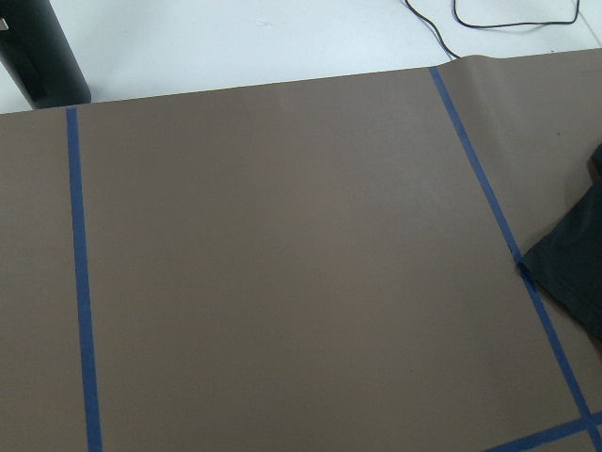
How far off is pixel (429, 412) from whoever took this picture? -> Approx. 368 mm.
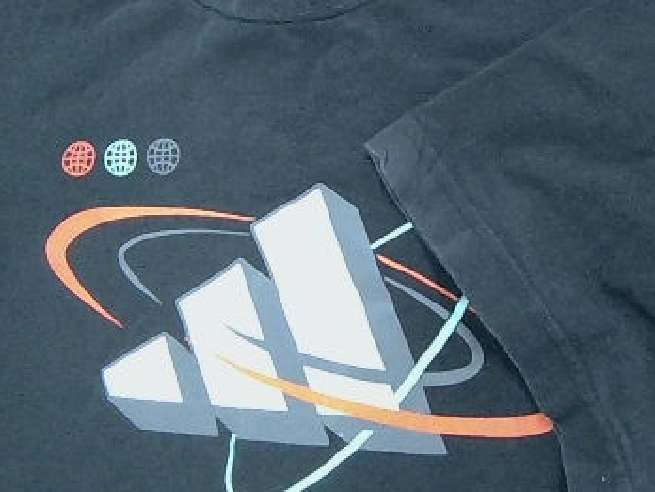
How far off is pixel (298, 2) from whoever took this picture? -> Approx. 404 mm.
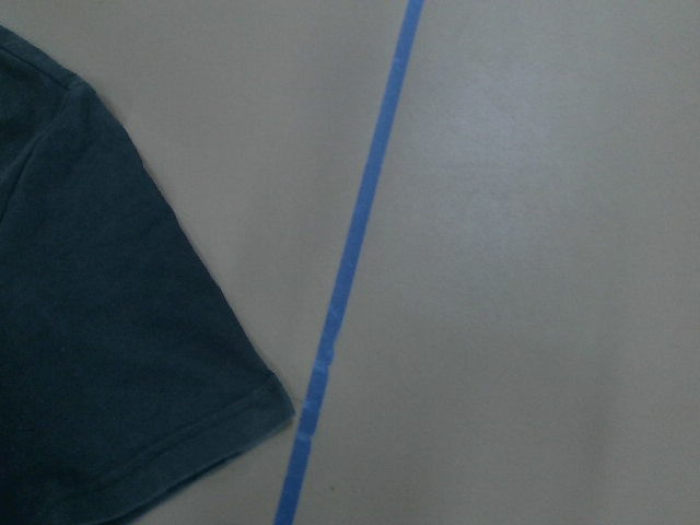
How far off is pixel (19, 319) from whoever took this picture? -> Approx. 295 mm.
